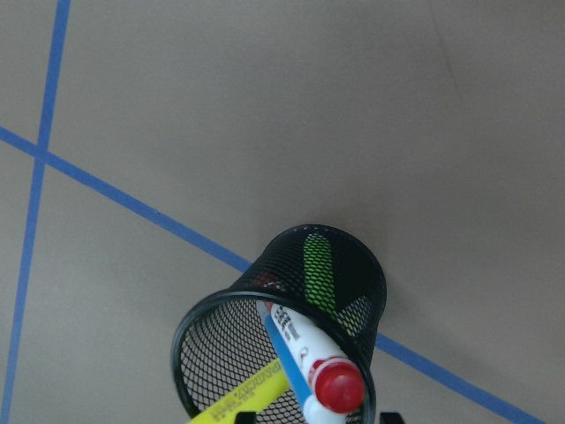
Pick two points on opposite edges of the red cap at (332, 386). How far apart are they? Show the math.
Physical size ≈ 1.4 cm
Edges: (315, 391), (362, 380)
Apparent size = √((362 - 315)² + (391 - 380)²) = 48 px
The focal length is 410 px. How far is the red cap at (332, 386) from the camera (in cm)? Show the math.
Distance = focal length × physical size / apparent size = 410 × 1.4 / 48 = 12.0 cm
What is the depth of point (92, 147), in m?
0.283
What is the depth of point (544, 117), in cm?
19.4
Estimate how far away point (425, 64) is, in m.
0.204
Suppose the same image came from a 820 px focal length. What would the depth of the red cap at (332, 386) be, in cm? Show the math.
Distance = focal length × physical size / apparent size = 820 × 1.4 / 48 = 23.9 cm
